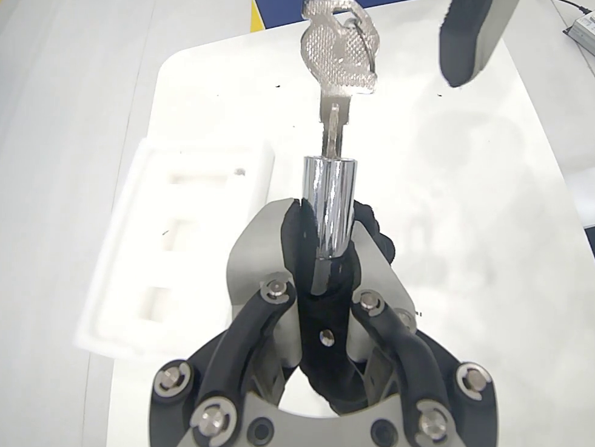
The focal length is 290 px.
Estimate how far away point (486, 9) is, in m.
0.086
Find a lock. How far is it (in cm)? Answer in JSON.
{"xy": [330, 204], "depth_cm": 10.5}
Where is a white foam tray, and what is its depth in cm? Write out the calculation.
Position in the image: (118, 266)
Edge pixels: (139, 360), (211, 139)
Size in the image = sqrt((211 - 139)^2 + (360 - 139)^2) = 232 px
Physical size ≈ 29.6 cm
Distance = focal length * physical size / size in the image = 290 * 29.6 / 232 = 37.0 cm
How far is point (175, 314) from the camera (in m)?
0.341
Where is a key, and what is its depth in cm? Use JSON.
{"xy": [339, 51], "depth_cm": 9.8}
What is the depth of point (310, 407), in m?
0.314
